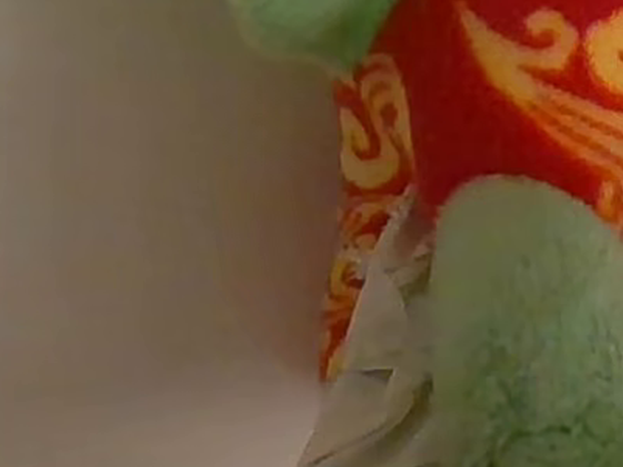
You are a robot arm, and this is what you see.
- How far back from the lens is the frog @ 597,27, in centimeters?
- 12.3 cm
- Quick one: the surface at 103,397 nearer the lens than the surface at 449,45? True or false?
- false
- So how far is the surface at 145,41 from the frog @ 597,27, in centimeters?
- 10.2 cm
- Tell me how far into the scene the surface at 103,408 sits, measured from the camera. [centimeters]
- 18.6 cm
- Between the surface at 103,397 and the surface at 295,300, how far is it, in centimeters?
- 4.0 cm
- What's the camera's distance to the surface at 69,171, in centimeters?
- 19.1 cm
